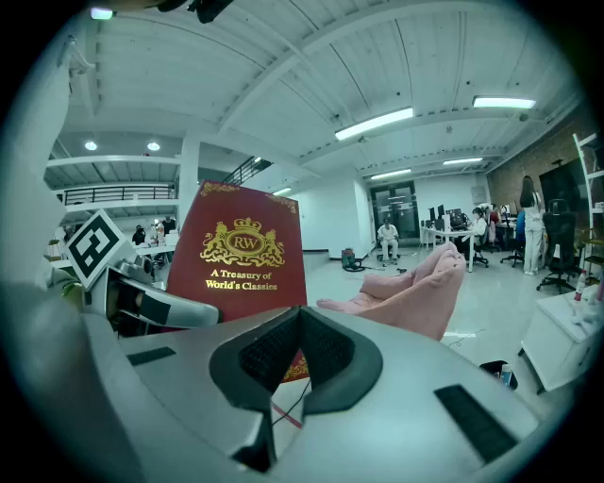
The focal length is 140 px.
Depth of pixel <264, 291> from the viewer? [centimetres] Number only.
15.3

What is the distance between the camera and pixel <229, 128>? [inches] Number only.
73.9

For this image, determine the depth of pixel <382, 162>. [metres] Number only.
3.658

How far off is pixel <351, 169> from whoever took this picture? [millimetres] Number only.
3712

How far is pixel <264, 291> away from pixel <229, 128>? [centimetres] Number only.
283.5

